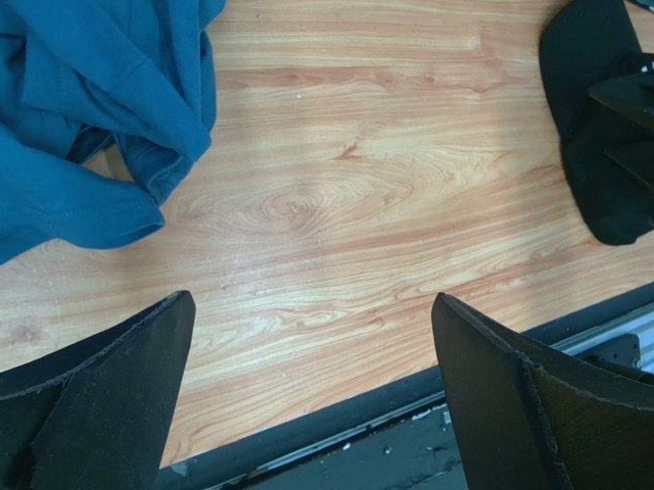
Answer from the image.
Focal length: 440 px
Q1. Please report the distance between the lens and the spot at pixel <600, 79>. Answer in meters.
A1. 0.473 meters

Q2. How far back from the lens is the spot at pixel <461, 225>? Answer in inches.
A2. 16.7 inches

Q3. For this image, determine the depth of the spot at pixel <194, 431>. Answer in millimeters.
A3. 316 millimeters

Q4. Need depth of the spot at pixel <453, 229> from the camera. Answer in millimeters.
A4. 419 millimeters

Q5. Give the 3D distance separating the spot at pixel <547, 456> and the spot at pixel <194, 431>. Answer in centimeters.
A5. 29.2 centimeters

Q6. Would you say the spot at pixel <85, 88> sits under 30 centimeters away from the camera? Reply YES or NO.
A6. YES

